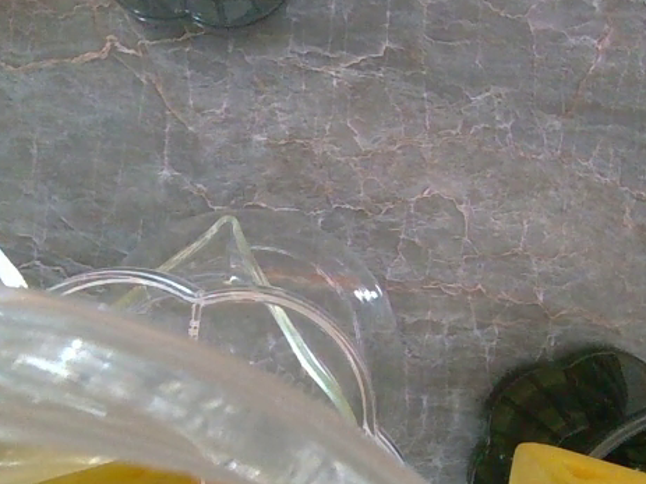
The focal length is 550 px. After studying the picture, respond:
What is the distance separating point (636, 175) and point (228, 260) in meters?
0.170

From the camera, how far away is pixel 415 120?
0.217m

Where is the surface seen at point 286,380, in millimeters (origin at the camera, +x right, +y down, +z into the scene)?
(-14, 56, 219)

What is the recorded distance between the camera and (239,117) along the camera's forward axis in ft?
0.715

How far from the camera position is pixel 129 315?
0.219 meters

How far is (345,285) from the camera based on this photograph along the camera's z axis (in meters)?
0.220

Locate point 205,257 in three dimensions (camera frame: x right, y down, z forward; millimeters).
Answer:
(-46, 6, 220)

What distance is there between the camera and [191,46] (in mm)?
217

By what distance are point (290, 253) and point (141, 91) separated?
0.085 meters

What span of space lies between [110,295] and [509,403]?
166 millimetres

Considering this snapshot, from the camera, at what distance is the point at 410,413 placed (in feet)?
0.726

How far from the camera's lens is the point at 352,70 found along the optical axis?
21.7 cm

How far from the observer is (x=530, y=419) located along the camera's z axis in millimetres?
208

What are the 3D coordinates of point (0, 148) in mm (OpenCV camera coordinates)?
(-125, -36, 219)

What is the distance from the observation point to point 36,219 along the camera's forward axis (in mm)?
220

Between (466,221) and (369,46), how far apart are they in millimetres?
79

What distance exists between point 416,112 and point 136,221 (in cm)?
11.9

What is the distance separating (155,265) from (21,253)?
0.172 feet
